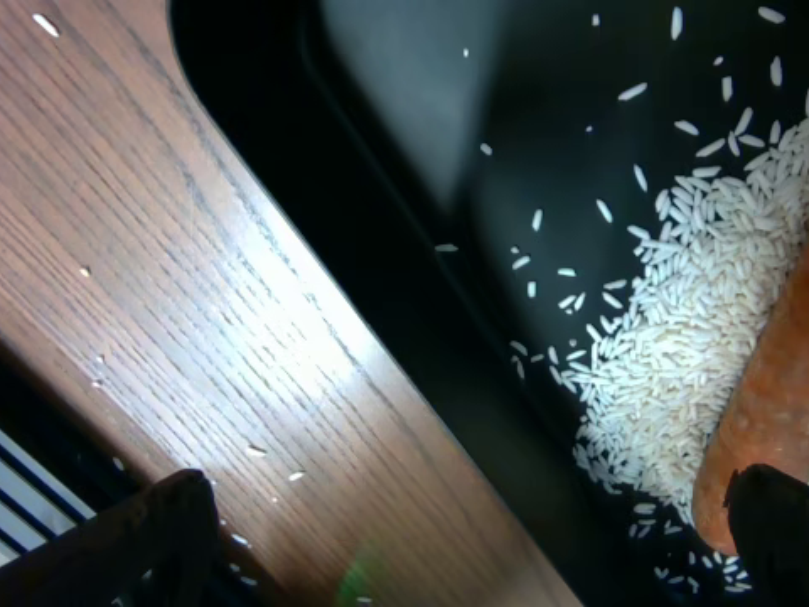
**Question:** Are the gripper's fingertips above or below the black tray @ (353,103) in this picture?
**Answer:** The gripper's fingertips appear below the black tray @ (353,103) in the picture.

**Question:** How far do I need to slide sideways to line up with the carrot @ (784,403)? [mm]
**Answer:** For the carrot @ (784,403): 86 mm to the right.

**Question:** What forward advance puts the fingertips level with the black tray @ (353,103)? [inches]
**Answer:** 3.3 in or so.

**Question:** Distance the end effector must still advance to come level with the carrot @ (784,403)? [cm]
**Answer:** 4.9 cm from the fingertips.

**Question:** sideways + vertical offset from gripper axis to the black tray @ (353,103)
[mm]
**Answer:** The in-plane displacement from the gripper axis to the black tray @ (353,103) amounts to 30 mm to the left and 56 mm up.

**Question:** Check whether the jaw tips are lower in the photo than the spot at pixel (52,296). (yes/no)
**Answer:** Yes.

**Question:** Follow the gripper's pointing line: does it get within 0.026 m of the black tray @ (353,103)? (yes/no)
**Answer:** No.

